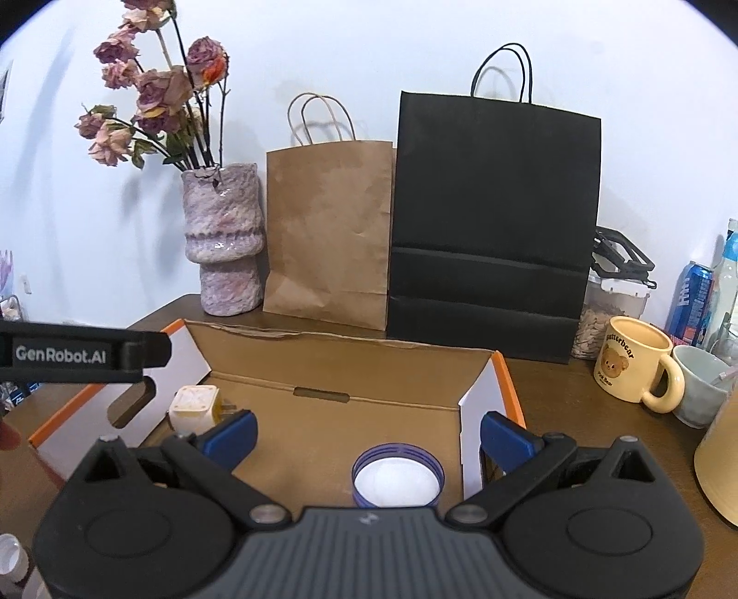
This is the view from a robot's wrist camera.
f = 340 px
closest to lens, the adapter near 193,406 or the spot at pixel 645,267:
The adapter near 193,406
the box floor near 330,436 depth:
29 cm
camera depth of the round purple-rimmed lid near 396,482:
24 cm
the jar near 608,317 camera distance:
38 cm
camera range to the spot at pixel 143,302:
72 cm
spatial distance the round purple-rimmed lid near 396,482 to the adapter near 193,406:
18 cm
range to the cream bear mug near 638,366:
31 cm
